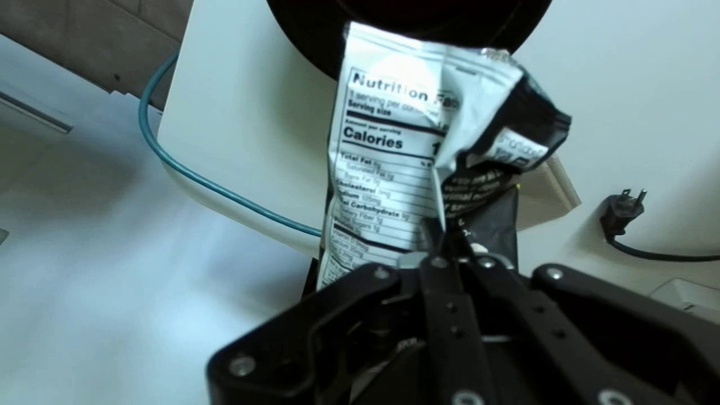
Operator: Find how much deeper the surface at (185,67) is than the packet at (388,157) in this image. Report lengths in centimeters. Just the number.
Robot: 21.5
Operator: I'd like the distance from the camera to the surface at (198,112). Report lengths in centimeters. Just the number.
Robot: 40.0
Operator: What depth would a depth sensor at the camera report for the black bowl at (314,43) in centimeters? Just the number.
Robot: 28.2
Operator: Where along the depth axis is the surface at (15,80), counting from the camera in centimeters? Just the number.
Robot: 112.6
Operator: Which is closer to the camera if you compare the surface at (1,107) and the surface at (461,234)?
Robot: surface at (461,234)
Operator: Estimate how far from the lens the surface at (171,34) is. Report lengths in centimeters. Just the number.
Robot: 116.8
